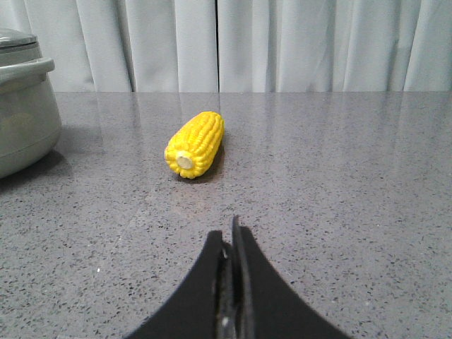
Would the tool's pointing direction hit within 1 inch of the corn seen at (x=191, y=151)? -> No.
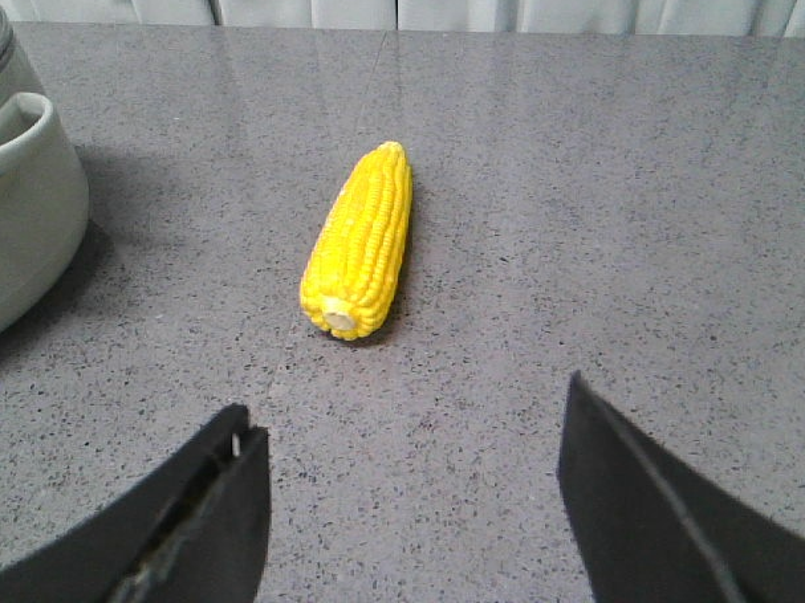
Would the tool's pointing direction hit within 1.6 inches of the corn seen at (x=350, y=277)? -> No.
